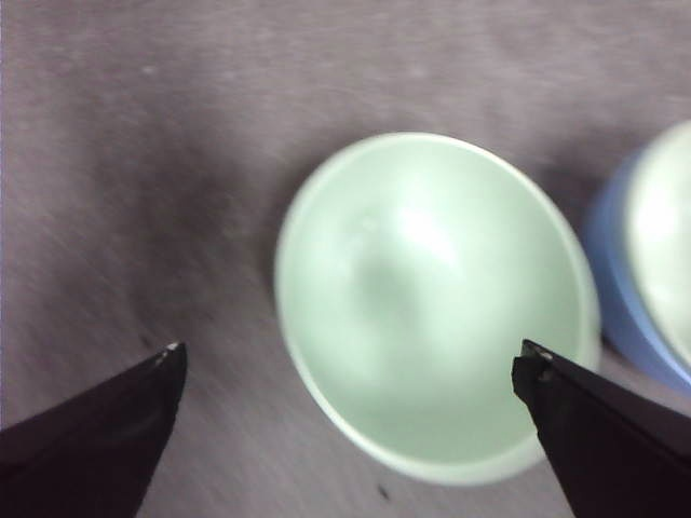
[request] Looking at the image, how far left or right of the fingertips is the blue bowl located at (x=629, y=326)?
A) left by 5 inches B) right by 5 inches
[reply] B)
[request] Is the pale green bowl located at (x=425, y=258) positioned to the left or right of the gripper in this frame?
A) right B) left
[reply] A)
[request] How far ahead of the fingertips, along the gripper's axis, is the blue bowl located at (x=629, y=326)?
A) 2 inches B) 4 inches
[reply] B)
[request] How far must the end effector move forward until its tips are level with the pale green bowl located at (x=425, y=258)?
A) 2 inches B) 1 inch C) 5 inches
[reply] C)
